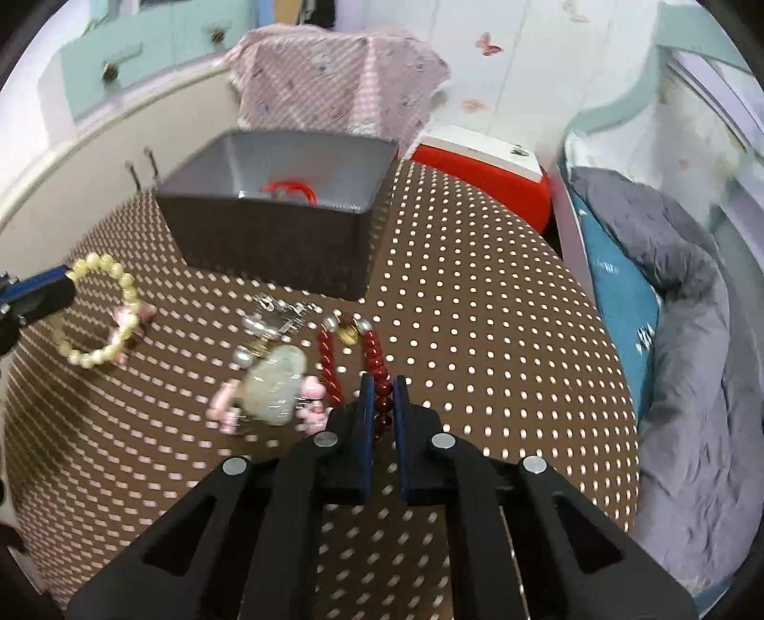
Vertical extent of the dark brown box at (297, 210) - 0.060 m.
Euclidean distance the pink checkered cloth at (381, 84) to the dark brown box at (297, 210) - 0.779 m.
